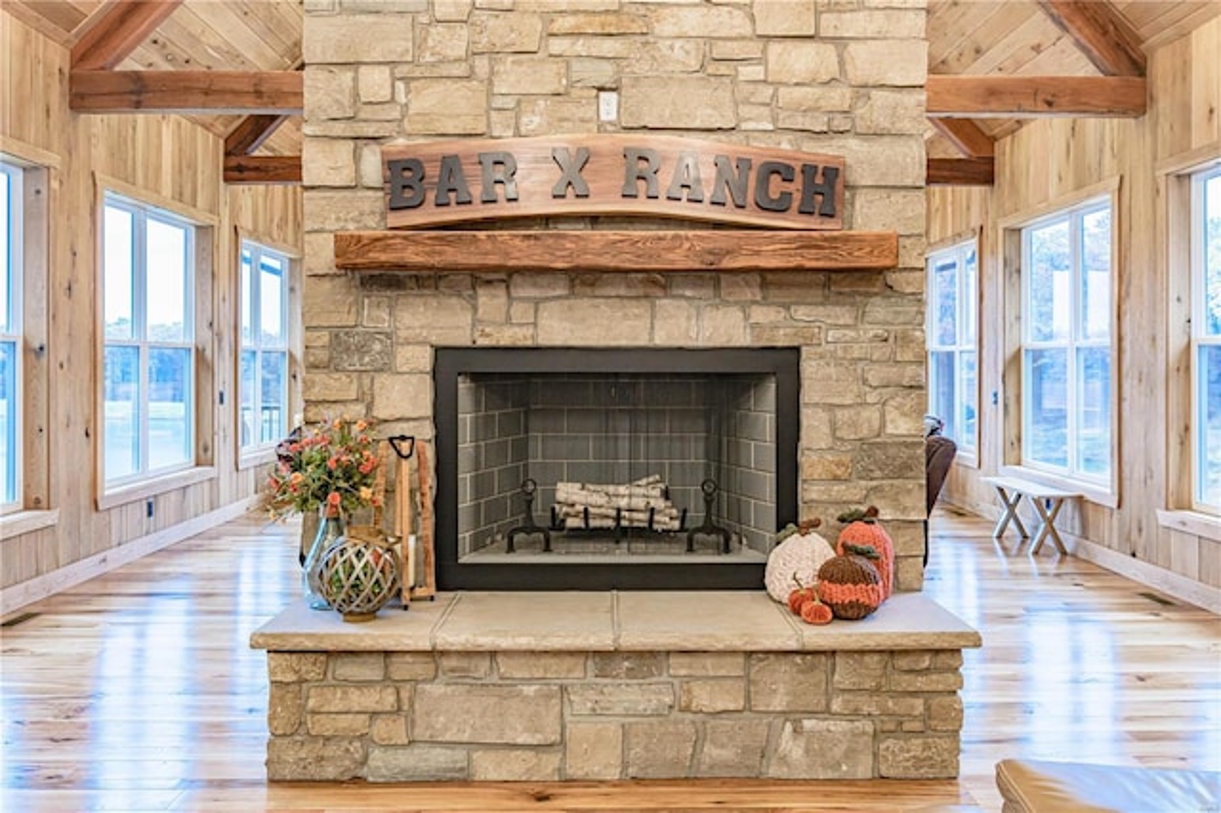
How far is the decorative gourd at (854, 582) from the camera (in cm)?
312.3
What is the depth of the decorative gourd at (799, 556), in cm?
338.7
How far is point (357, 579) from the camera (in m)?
3.096
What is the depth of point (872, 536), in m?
3.396
